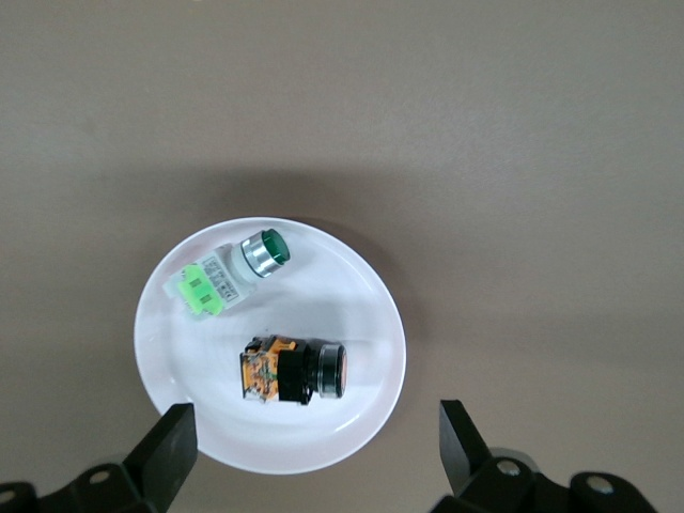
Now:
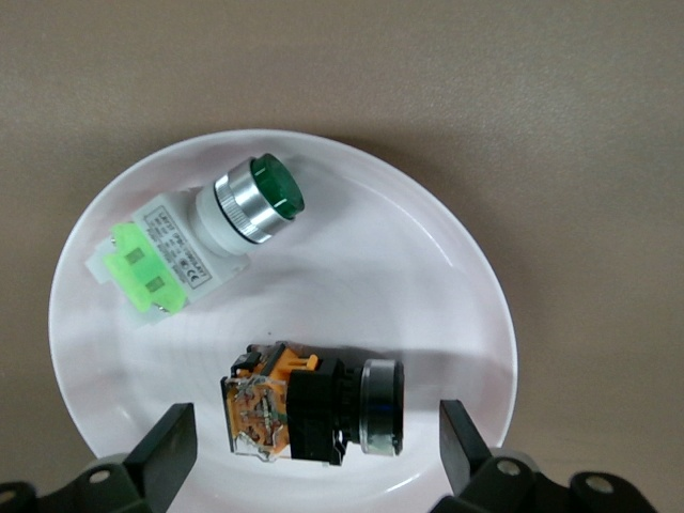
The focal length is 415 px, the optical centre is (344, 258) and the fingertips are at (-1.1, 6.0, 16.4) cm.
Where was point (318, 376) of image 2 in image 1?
[295, 353]
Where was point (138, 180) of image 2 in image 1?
[198, 240]
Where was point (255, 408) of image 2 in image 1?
[259, 371]
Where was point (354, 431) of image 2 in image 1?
[315, 384]
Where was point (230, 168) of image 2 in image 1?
[250, 235]
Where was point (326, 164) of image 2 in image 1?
[303, 234]
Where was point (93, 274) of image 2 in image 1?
[166, 292]
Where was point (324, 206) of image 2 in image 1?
[301, 256]
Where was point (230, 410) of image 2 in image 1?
[244, 372]
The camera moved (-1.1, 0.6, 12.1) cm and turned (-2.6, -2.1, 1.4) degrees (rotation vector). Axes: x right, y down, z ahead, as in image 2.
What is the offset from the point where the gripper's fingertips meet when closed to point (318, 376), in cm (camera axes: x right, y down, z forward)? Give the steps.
Match in image 1: (295, 353)
Lens distortion: small
Without the rotation = (295, 353) rotated by (2.6, 2.1, -1.4) degrees = (313, 334)
Parallax in y = 334 - 376 = -42 px
Pixels from centre = 334 - 258 = 76 px
Depth = (focal length × move down - pixels from centre × move ahead) / parallax = (415 × 0.6 - 76 × 12.1) / (-42) = (249 - 919.6) / (-42) = -670.6 / (-42) = 16.0 cm
Right of the camera = (x - centre x) × depth / focal length = (318 - 344) × 16.0 / 415 = -1.0 cm
Down from the camera = (y - centre y) × depth / focal length = (376 - 258) × 16.0 / 415 = 4.5 cm
Offset = (right, down, depth) - fingertips = (-1.0, 4.5, 16.0) - (-1.1, 6.0, 16.4) = (0.1, -1.5, -0.4) cm
Between the fingers? maybe
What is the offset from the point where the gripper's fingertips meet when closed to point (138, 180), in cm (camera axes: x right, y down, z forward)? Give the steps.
Match in image 1: (198, 240)
Lens distortion: small
Without the rotation = (198, 240) rotated by (2.6, 2.1, -1.4) degrees = (214, 225)
Parallax in x = 214 - 138 = 76 px
Pixels from centre = 214 - 344 = -130 px
Depth = (focal length × move right - pixels from centre × move ahead) / parallax = (415 × (-1.1) - (-130) × 12.1) / 76 = (-456.5 - (-1573)) / 76 = 1116.5 / 76 = 14.7 cm
Right of the camera = (x - centre x) × depth / focal length = (138 - 344) × 14.7 / 415 = -7.3 cm
Down from the camera = (y - centre y) × depth / focal length = (180 - 258) × 14.7 / 415 = -2.8 cm
Offset = (right, down, depth) - fingertips = (-7.3, -2.8, 14.7) - (-1.1, 6.0, 16.4) = (-6.2, -8.8, -1.7) cm
Between the fingers? no
